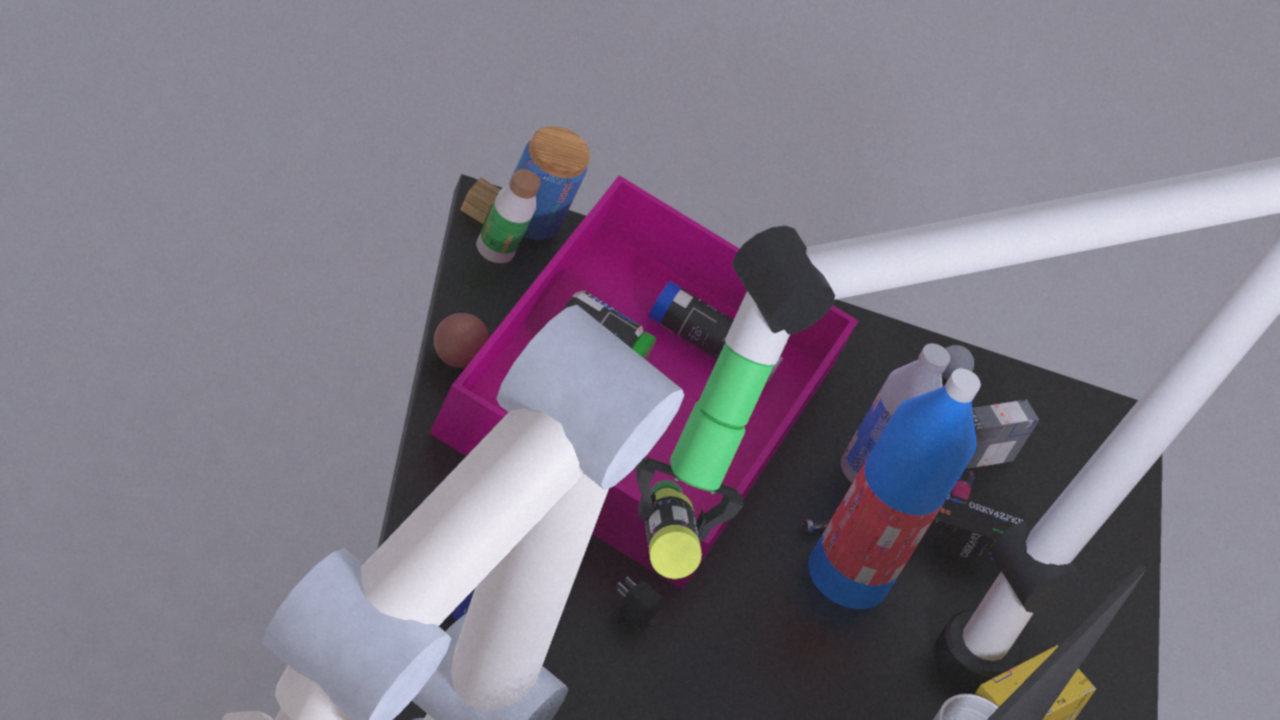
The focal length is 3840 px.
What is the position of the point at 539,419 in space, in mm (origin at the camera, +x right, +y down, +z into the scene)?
(-78, 46, 2998)

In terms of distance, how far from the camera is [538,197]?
13.314 feet

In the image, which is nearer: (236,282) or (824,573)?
(824,573)

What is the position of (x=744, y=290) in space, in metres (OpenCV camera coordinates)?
(0.112, -0.074, 4.119)

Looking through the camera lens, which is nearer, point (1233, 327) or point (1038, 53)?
point (1233, 327)

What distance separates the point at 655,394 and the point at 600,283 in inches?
43.86

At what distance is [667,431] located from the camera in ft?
13.073

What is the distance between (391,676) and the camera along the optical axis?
296.9 cm

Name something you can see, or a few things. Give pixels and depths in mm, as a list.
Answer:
- bolt [812,526]: 3949 mm
- bottle [673,532]: 3329 mm

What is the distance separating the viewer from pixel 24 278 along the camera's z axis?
4.973 m

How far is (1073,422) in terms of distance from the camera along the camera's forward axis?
165.65 inches

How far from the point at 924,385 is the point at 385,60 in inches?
68.62

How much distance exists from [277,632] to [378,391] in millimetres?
2060

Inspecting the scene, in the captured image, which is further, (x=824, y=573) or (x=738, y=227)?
(x=738, y=227)

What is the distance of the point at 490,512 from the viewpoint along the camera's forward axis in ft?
9.822

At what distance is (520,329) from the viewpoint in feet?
13.157

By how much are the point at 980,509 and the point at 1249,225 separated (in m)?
2.007

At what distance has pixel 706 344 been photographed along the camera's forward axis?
4056mm
